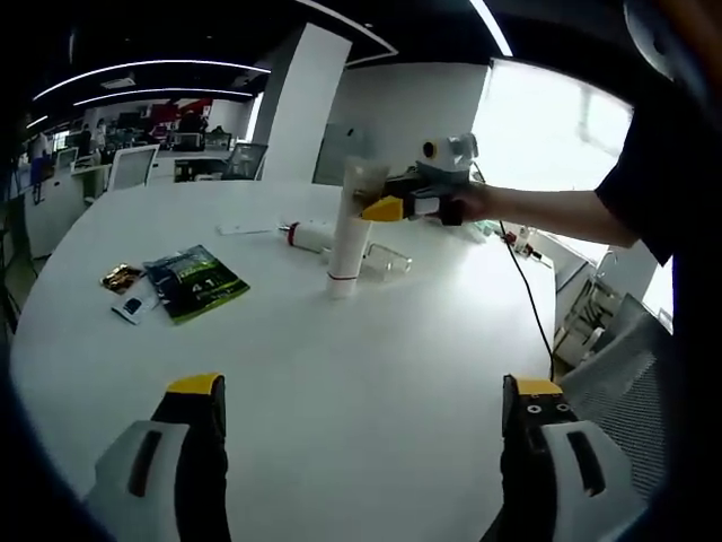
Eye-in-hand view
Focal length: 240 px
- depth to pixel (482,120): 1.978 m
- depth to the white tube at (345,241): 0.291 m
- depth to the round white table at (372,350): 0.256 m
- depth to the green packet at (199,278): 0.267 m
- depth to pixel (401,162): 2.737 m
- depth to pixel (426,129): 2.420 m
